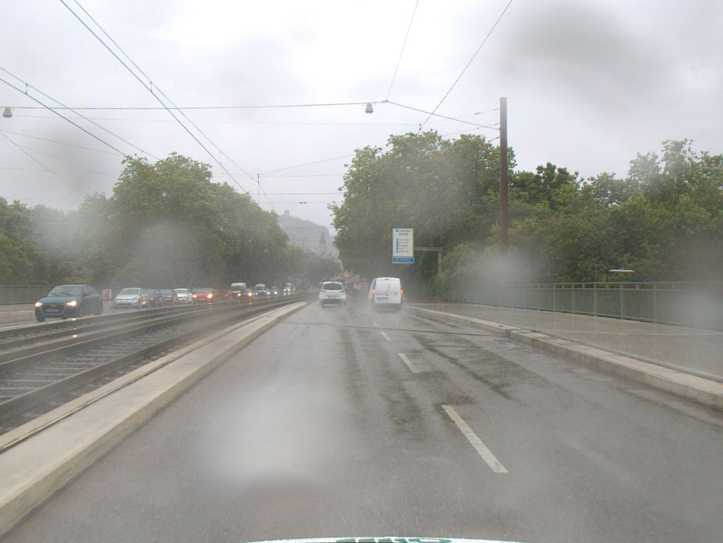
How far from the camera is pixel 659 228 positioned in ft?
156

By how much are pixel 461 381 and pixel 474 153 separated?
56474mm

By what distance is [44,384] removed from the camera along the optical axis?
991 centimetres

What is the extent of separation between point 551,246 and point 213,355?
128 ft

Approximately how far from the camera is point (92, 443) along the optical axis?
5.77 metres

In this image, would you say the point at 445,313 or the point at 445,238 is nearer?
the point at 445,313

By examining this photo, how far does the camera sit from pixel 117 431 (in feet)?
20.8

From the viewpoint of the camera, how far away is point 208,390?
940cm

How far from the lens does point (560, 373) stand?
11.7 metres

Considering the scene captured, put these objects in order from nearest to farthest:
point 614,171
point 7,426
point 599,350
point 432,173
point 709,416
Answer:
1. point 7,426
2. point 709,416
3. point 599,350
4. point 614,171
5. point 432,173

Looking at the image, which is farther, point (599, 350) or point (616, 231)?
point (616, 231)

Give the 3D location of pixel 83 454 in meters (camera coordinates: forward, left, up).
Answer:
(5.54, 2.11, -1.32)

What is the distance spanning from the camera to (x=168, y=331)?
62.2 feet

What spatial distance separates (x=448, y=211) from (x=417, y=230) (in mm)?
3241

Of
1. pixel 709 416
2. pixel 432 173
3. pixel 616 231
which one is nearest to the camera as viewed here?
pixel 709 416

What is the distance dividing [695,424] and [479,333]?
12.3 m

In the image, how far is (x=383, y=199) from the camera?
225 ft

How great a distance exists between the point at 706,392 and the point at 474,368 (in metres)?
3.82

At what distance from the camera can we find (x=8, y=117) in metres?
28.1

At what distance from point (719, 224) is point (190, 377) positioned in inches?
1890

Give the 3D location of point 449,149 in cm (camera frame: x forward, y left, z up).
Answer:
(6696, -805, 1071)

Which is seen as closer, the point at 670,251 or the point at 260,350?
the point at 260,350

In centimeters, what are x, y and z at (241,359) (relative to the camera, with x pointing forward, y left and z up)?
(1278, 211, -146)
